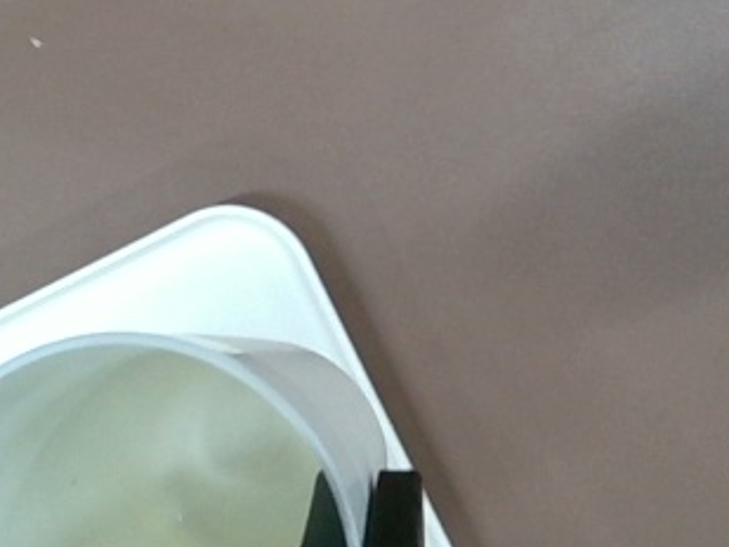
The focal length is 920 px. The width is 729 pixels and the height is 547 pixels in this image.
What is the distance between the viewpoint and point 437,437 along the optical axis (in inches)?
14.17

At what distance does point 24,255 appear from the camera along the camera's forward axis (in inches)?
14.68

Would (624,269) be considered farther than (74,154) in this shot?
No

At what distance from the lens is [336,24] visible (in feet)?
1.129

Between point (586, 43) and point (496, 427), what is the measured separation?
0.494ft

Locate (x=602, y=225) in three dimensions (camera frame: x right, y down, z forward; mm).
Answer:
(90, -18, 340)

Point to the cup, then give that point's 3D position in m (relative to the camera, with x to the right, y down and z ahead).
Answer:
(71, 522), at (-0.053, 0.045, 0.174)

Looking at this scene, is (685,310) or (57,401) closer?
(57,401)

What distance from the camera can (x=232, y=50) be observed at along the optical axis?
0.351m

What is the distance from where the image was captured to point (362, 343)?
0.359 m

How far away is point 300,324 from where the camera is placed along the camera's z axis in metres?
0.356

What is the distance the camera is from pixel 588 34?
0.331 m

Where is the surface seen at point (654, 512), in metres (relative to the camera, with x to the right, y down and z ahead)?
(0.111, 0.091, 0.352)

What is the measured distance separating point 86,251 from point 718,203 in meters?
0.245

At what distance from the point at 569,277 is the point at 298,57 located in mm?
133

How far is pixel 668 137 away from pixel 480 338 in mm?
104

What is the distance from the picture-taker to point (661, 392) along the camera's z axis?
345 mm

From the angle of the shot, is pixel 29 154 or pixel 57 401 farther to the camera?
pixel 29 154
